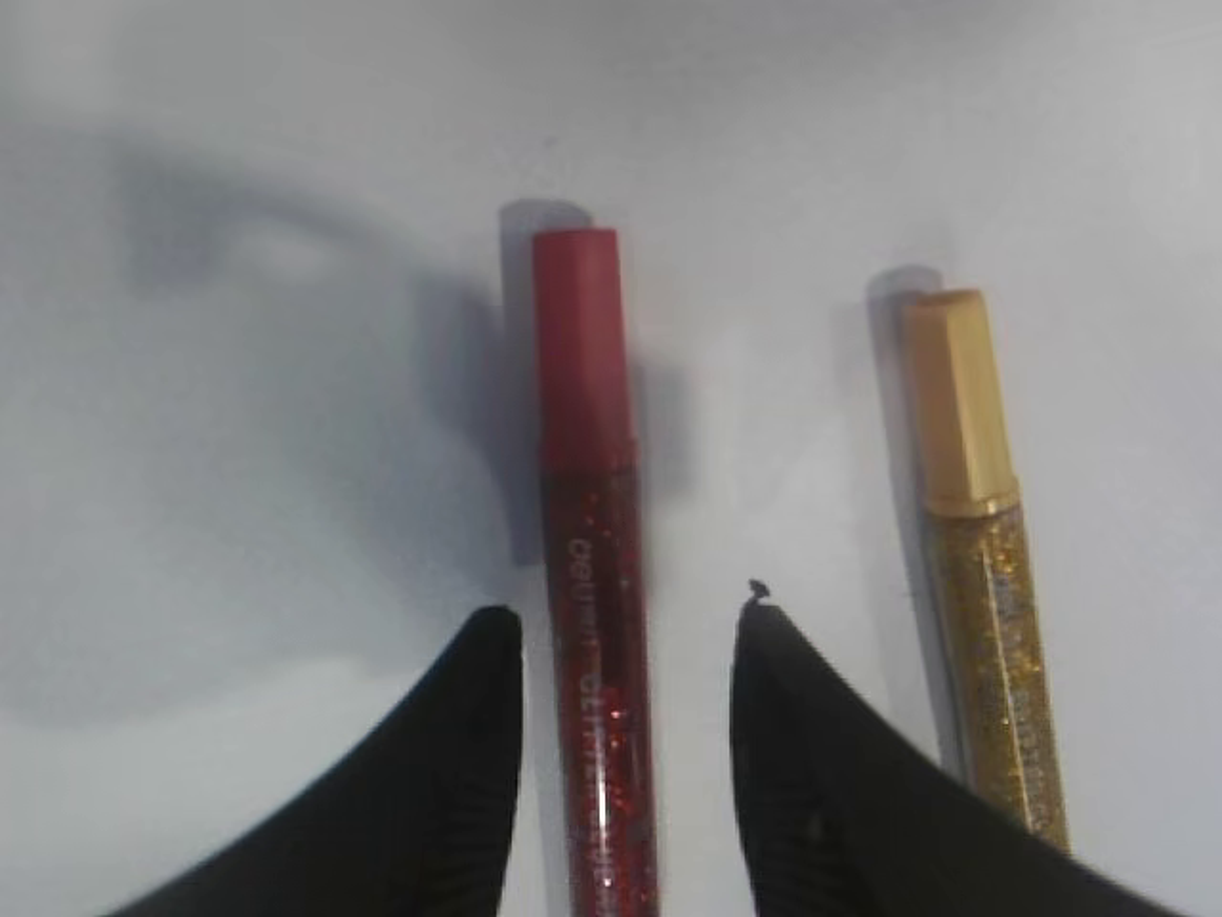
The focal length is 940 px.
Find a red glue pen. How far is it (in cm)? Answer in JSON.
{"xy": [592, 505], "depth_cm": 12.7}
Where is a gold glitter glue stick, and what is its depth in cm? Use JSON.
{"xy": [978, 535], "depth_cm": 14.0}
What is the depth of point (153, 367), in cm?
12.3
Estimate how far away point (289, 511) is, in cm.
13.1
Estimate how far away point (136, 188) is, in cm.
11.8
